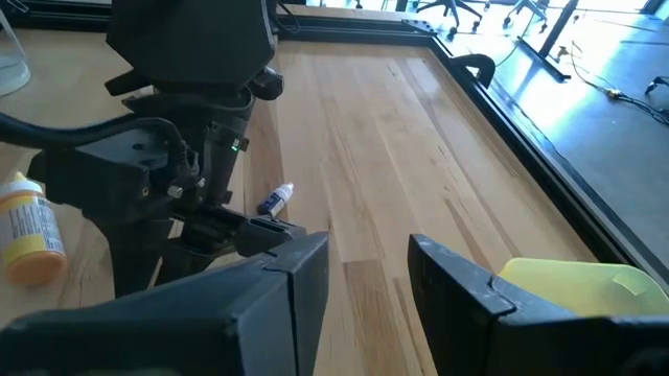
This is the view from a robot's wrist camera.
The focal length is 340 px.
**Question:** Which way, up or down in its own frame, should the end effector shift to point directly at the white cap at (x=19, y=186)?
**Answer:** down

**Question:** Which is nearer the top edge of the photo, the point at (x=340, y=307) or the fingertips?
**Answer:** The fingertips.

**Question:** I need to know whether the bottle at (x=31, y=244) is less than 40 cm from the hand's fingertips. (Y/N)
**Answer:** Y.

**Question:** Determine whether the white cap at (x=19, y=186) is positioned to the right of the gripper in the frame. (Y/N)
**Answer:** N.

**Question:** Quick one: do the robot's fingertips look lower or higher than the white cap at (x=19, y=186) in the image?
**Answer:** Lower.

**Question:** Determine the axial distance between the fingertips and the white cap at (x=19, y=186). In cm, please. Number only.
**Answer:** 17.6

